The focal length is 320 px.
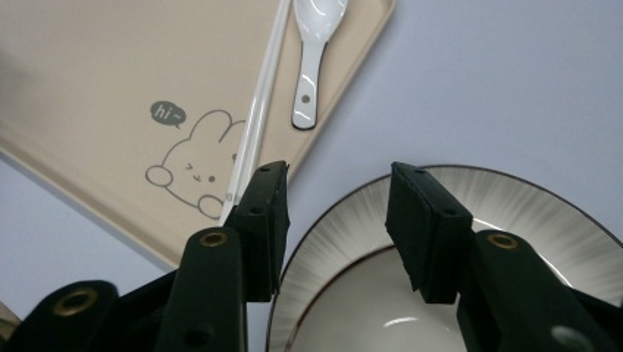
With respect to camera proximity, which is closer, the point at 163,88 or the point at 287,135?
the point at 287,135

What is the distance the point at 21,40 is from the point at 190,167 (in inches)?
8.66

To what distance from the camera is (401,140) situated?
21.6 cm

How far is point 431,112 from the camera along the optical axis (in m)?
0.22

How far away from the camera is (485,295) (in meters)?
0.06

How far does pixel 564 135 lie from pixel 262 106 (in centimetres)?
20.4

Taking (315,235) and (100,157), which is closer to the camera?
(315,235)

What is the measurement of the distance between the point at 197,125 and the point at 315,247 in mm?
130

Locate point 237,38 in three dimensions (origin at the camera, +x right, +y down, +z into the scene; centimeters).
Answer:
(-5.9, -11.3, 25.8)

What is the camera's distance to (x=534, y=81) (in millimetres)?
223

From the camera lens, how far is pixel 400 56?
0.24 m

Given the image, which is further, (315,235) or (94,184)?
(94,184)

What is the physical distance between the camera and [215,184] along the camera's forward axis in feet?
0.70

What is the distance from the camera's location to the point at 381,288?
18.4cm

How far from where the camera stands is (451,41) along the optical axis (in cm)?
24.0

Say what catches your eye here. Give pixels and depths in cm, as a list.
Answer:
- tray (88, 88): 25.7 cm
- spoon (312, 59): 22.9 cm

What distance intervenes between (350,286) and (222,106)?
6.11 inches

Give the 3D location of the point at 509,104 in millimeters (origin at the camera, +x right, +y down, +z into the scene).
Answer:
(137, -50, 218)
